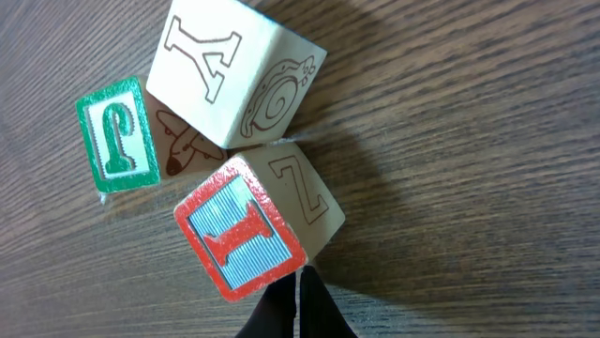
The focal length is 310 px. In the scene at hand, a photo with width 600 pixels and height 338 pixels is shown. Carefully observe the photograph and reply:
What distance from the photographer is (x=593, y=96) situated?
0.065 meters

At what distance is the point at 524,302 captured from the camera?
77 mm

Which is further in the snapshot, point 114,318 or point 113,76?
point 114,318

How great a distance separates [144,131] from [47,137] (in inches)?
4.43

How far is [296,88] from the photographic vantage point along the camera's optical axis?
0.082m

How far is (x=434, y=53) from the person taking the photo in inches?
2.98

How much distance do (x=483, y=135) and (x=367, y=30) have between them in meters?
0.040

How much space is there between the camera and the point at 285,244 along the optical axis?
0.072 m

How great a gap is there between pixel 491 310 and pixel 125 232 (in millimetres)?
144

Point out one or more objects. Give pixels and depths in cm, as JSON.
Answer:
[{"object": "plain cube", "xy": [230, 69], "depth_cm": 6.6}, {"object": "green-faced cube", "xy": [118, 136], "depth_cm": 8.6}, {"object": "red-faced cube", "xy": [238, 234], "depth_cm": 7.6}]

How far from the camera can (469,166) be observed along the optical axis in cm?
7.7

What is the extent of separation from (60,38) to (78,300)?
0.447 ft

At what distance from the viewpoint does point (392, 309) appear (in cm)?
9.2

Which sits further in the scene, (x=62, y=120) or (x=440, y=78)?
(x=62, y=120)

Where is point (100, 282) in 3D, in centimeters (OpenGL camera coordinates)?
(-10.1, -5.8, -15.5)

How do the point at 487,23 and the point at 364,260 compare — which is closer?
the point at 487,23

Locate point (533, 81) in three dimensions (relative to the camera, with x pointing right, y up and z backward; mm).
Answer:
(54, 20, -69)

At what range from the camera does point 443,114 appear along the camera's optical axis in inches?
3.04
